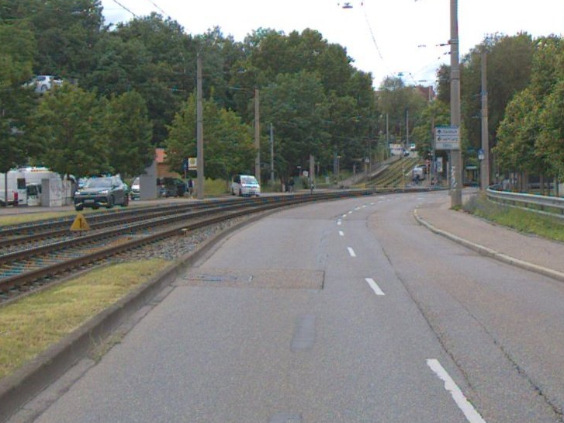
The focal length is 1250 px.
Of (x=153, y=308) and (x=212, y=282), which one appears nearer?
(x=153, y=308)

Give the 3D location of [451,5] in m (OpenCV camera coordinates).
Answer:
(8.26, -9.56, 60.56)

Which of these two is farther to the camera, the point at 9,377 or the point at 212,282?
the point at 212,282

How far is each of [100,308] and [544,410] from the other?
5779mm

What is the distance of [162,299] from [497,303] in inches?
169

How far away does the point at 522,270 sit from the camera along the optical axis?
2200cm

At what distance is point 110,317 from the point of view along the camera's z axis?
490 inches

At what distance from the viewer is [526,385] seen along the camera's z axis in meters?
9.68

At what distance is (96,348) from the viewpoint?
11.2 metres

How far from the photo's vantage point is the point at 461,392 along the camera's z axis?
9272 millimetres

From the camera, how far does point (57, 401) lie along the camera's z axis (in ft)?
28.8

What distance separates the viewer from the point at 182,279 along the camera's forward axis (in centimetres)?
1914

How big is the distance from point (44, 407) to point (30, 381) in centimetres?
22

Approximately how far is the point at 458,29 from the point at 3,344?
5226 centimetres

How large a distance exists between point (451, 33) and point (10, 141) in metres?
25.6

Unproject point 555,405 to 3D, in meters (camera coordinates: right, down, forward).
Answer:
(1.91, 1.29, 8.74)

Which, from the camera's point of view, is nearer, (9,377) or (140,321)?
(9,377)

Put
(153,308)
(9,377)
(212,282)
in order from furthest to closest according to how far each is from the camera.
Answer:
(212,282), (153,308), (9,377)

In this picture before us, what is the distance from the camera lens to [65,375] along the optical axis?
971cm

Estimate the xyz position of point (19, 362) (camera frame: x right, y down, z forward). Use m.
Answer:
(-1.95, 1.07, 9.39)

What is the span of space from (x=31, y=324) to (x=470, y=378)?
13.9 feet

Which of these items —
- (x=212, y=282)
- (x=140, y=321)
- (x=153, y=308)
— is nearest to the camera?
(x=140, y=321)

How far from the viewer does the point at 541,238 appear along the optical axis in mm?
30555
